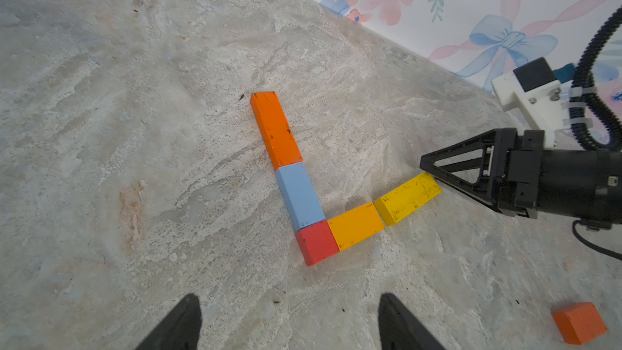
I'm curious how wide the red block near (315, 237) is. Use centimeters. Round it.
3 cm
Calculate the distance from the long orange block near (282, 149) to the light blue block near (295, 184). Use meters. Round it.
0.04 m
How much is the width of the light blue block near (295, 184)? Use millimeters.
31 mm
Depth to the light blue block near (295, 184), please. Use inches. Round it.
10 in
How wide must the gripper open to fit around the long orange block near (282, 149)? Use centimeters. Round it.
3 cm
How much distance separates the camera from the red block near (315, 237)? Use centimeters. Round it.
23 cm
